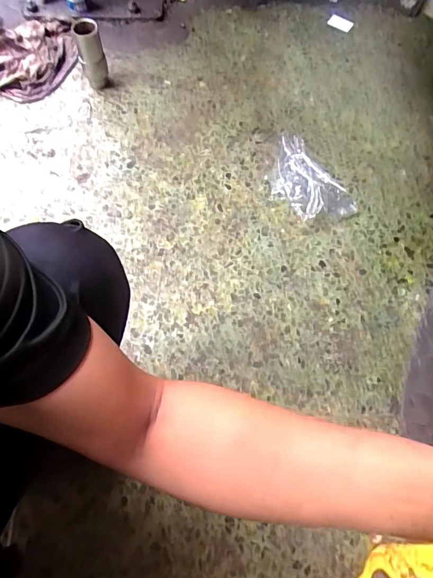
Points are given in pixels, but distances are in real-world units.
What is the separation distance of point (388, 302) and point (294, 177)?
32.9 cm

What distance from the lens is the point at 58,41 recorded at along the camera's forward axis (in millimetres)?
1049

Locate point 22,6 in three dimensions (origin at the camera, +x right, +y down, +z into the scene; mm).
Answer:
(-497, -723, 1076)

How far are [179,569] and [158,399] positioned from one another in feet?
1.465

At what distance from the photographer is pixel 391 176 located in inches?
37.62

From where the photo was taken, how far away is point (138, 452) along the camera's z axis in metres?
0.360

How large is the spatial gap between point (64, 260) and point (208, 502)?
0.236 m

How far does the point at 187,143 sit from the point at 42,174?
0.326m

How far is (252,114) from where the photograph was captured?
1.016 meters

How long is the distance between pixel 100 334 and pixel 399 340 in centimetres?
65.3

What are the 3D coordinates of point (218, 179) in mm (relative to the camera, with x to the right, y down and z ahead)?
(4, -245, 940)

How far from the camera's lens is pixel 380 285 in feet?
2.806

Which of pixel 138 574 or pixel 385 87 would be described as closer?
pixel 138 574

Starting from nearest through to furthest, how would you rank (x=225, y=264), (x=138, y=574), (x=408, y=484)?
(x=408, y=484)
(x=138, y=574)
(x=225, y=264)

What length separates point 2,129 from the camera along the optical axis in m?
0.963

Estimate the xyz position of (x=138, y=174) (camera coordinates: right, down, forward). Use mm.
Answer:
(-174, -256, 938)

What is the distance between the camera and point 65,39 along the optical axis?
103.8 centimetres

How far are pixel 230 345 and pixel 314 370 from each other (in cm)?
16.4

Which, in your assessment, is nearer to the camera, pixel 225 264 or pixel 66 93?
pixel 225 264

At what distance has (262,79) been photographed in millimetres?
1034

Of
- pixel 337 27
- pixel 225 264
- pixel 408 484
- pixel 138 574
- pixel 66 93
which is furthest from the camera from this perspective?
pixel 337 27

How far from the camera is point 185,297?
0.831m

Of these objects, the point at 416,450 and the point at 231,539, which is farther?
the point at 231,539
